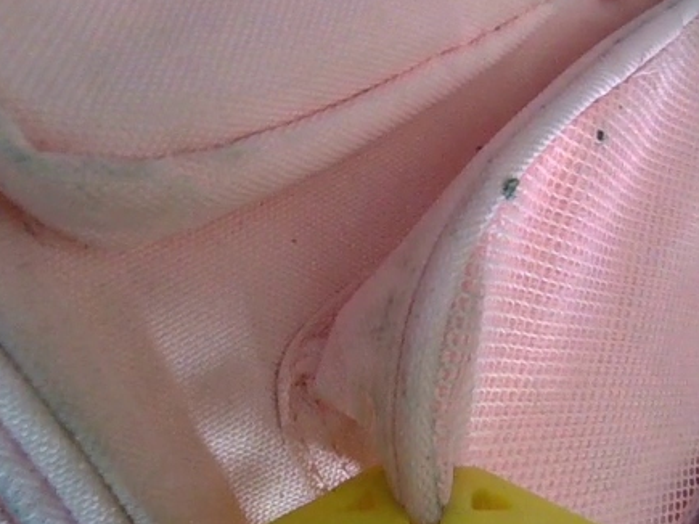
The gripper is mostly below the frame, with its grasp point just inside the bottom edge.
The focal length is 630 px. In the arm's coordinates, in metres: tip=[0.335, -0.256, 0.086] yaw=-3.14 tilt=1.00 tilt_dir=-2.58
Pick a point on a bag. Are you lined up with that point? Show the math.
Bag: at (588, 230)
Going straight down, the gripper lands at: (349, 482)
Error right in the image ~ 0.032 m
Error up in the image ~ 0.042 m
Image right, in the arm's axes = (cos(yaw), sin(yaw)) = (cos(-3.14), sin(-3.14)) = (-1.000, -0.002)
Image up, in the arm's axes = (-sin(yaw), cos(yaw)) = (0.002, -1.000)
Move = error right * image right + error up * image up = 0.032 * (-1.000, -0.002) + 0.042 * (0.002, -1.000) = (-0.032, -0.042) m
Goal = tip + move = (0.335, -0.256) + (-0.032, -0.042) = (0.303, -0.298) m
Length of the move = sqrt((-0.032)**2 + (-0.042)**2) = 0.053 m
Lined up (within 0.02 m)? 0.053 >= 0.02, so no
